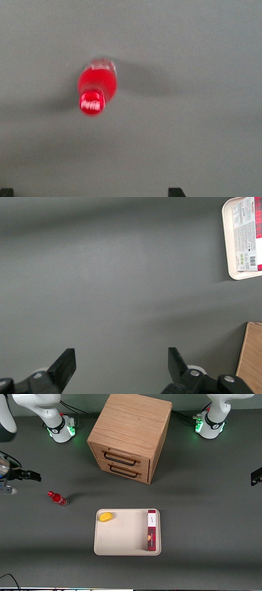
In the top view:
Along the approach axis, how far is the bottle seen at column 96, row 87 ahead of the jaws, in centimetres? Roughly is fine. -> 14
